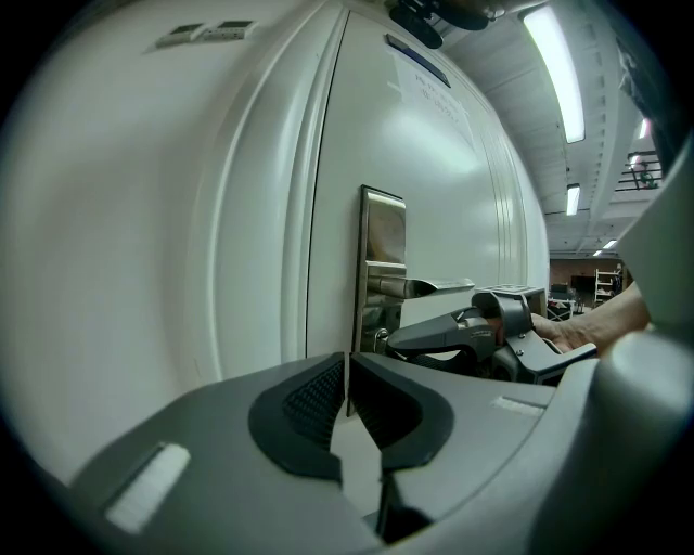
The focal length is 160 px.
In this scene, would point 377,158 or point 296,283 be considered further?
point 377,158

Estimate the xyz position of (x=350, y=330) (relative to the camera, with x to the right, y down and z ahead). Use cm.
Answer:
(0.5, 7.0, 20.0)

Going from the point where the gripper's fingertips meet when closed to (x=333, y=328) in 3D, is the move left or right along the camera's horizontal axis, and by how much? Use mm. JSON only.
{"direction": "left", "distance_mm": 24}

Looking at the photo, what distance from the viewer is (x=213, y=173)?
0.365ft

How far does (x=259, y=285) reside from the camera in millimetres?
144

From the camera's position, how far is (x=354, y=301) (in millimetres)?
199

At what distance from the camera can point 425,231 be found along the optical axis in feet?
0.809

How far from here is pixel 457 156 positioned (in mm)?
294

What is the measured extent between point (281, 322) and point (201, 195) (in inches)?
5.70

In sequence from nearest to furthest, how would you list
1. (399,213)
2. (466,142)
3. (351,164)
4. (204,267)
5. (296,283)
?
(204,267) → (296,283) → (351,164) → (399,213) → (466,142)

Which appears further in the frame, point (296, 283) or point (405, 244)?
point (405, 244)

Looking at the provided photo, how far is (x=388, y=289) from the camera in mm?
190

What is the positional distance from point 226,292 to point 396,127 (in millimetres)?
343

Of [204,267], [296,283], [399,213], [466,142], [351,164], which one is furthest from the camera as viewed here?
[466,142]

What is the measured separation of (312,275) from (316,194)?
0.305ft

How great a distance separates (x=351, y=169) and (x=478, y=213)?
353mm

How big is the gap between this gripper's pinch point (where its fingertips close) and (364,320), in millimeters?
88

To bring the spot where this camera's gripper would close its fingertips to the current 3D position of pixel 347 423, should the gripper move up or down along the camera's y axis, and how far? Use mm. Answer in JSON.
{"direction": "down", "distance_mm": 182}

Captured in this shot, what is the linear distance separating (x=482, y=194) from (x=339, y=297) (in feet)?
1.547

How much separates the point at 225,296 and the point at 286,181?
127 millimetres

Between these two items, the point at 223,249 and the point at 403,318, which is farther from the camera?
the point at 403,318

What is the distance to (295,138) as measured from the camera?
0.491ft

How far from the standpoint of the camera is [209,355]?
0.119 m

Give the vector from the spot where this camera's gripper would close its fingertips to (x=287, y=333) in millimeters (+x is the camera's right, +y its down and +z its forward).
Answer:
(-70, 9, 53)

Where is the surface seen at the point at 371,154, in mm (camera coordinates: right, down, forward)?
(35, -171, 201)

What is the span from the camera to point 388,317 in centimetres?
21.0

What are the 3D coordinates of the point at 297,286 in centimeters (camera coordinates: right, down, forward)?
(-5.1, 1.3, 16.8)
